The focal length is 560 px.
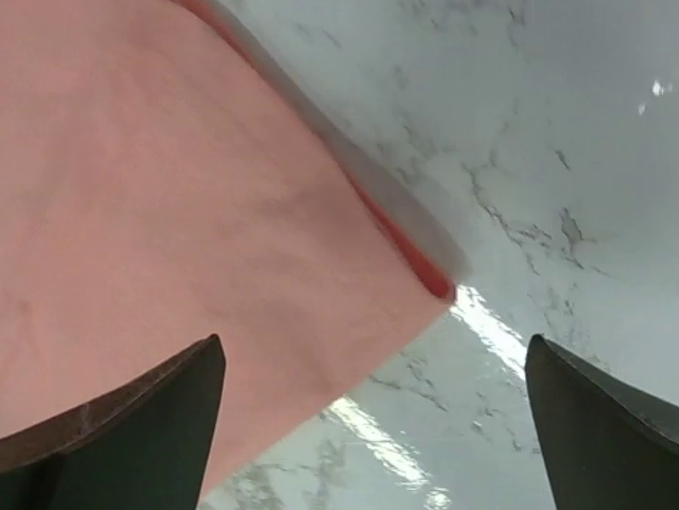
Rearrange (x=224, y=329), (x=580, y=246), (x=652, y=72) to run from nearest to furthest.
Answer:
(x=652, y=72) < (x=580, y=246) < (x=224, y=329)

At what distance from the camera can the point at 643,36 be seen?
0.143m

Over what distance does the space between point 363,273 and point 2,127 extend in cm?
16.6

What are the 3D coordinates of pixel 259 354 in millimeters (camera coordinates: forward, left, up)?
(231, 33, -41)

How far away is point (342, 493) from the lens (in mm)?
241

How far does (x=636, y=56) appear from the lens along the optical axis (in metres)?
0.145

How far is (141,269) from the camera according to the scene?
0.241m

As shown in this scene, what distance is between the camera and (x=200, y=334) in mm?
240

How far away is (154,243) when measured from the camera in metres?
0.233

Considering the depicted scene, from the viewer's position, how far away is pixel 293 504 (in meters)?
0.255

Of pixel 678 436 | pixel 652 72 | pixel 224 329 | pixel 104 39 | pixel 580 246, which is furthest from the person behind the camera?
pixel 224 329

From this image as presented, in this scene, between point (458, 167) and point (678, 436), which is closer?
point (678, 436)

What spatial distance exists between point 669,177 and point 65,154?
0.220 metres

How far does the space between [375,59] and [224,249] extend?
92 millimetres

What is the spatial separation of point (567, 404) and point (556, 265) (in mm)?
68

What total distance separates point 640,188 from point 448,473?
129 millimetres

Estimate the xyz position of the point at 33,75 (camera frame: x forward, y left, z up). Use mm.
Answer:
(228, 118, 69)

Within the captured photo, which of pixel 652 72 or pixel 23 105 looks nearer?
pixel 652 72

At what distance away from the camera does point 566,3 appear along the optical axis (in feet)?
0.485

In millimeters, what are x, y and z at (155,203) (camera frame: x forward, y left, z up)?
(226, 71, 20)

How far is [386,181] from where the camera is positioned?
185 mm

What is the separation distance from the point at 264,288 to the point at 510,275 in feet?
0.306

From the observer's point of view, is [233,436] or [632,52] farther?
[233,436]
